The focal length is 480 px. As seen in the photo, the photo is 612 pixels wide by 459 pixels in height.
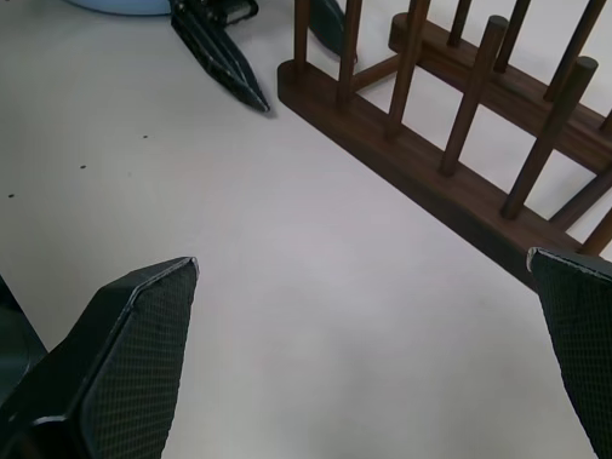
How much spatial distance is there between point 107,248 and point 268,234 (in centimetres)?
7.5

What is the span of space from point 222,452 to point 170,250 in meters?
0.10

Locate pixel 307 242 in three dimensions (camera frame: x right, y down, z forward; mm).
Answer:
(1, 7, 227)

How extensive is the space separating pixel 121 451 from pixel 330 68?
29.3 centimetres

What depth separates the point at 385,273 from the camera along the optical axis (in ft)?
0.71

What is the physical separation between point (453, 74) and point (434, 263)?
6.01 inches

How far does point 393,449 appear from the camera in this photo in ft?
0.55

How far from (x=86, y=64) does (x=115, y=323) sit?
29.3 cm

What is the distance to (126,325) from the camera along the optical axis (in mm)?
69

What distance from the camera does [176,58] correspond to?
316 millimetres

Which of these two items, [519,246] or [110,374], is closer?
[110,374]

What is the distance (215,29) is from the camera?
295 millimetres

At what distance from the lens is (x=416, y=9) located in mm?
207

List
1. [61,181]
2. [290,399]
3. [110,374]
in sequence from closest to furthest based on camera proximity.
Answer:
[110,374]
[290,399]
[61,181]

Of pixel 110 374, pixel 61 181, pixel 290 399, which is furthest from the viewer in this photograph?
pixel 61 181

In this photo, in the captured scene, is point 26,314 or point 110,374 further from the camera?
point 26,314

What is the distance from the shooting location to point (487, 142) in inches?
11.00

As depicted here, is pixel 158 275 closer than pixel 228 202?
Yes

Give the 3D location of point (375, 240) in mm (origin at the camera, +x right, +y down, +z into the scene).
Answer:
(33, 6, 230)

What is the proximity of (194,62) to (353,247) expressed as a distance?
17.6cm

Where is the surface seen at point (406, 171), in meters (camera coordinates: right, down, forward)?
(0.052, -0.030, 0.246)

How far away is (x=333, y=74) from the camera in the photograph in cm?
31.6

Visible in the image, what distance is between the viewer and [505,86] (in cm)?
29.2
